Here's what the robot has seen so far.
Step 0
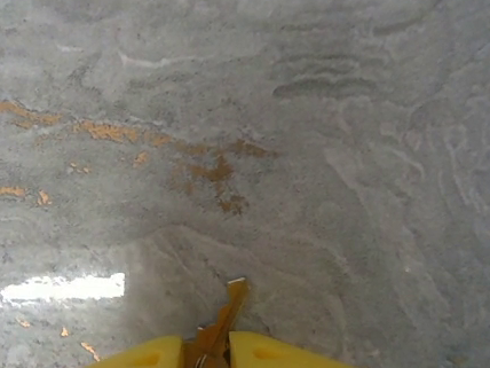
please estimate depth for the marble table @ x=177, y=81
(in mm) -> About 80 mm
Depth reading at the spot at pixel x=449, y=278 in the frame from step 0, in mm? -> About 88 mm
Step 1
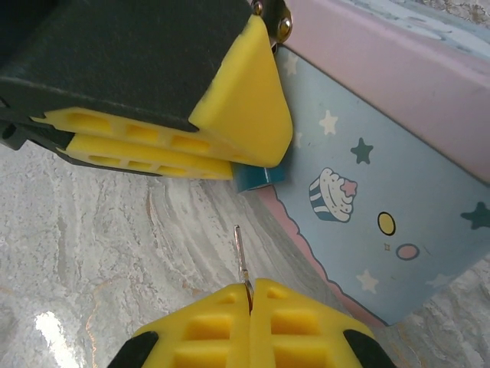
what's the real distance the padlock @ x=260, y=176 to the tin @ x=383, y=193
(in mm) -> About 37 mm
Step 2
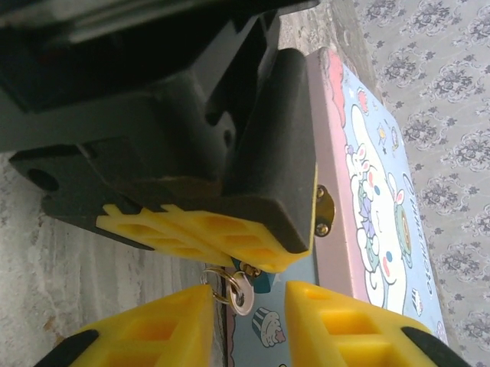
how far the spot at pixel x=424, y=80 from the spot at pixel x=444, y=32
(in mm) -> About 75 mm
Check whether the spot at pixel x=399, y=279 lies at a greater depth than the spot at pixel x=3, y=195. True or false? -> True
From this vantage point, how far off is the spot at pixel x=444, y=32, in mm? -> About 476 mm
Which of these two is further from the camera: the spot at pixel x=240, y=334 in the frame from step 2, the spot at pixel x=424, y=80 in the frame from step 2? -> The spot at pixel x=424, y=80 in the frame from step 2
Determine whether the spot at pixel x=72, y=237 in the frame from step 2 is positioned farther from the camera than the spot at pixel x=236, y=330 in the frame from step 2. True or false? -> False
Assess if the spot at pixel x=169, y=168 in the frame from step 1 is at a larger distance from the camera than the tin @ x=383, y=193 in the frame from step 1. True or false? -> True
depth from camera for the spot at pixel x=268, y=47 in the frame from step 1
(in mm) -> About 78 mm
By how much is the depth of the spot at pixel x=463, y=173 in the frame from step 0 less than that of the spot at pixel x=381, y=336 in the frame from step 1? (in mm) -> 72 mm
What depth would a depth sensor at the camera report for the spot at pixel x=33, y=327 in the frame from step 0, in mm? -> About 94 mm
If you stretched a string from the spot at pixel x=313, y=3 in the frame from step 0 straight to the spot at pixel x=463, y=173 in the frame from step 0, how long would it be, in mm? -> About 40 mm
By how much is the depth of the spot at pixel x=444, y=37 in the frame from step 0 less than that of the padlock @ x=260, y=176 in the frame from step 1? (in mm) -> 21 mm
